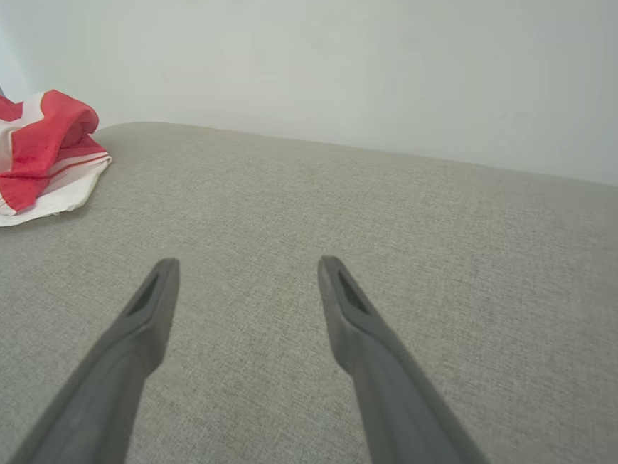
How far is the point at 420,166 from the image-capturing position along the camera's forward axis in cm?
35.0

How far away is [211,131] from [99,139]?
0.571ft

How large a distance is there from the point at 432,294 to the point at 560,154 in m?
0.373

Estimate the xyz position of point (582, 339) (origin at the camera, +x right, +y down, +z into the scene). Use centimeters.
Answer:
(13.7, 5.4, 18.5)

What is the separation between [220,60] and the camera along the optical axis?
0.603m

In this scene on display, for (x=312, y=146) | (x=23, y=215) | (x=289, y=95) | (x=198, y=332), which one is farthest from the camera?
(x=289, y=95)

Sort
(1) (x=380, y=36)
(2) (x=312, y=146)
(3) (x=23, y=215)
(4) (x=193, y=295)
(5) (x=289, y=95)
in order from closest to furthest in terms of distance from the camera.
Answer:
(4) (x=193, y=295) → (3) (x=23, y=215) → (2) (x=312, y=146) → (1) (x=380, y=36) → (5) (x=289, y=95)

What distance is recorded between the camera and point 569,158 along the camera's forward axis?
465 mm

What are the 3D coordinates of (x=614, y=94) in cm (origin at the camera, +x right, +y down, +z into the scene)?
(32.9, -14.8, 41.6)

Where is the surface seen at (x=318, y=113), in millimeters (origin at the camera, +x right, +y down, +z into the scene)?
(13, -190, 579)

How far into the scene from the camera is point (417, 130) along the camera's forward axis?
1.734ft

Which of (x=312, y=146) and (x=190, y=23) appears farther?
(x=190, y=23)

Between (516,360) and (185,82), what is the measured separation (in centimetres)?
68.6

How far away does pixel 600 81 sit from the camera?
415 mm

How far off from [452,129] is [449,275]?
0.346 meters

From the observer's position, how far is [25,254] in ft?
0.871

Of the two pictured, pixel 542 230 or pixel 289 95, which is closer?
pixel 542 230

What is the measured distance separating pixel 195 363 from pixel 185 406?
0.93 inches

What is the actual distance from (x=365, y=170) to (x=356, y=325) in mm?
280

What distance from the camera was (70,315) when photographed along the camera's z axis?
0.211 metres

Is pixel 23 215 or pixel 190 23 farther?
pixel 190 23

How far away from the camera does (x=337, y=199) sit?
0.978ft

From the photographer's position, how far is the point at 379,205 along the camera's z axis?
289mm
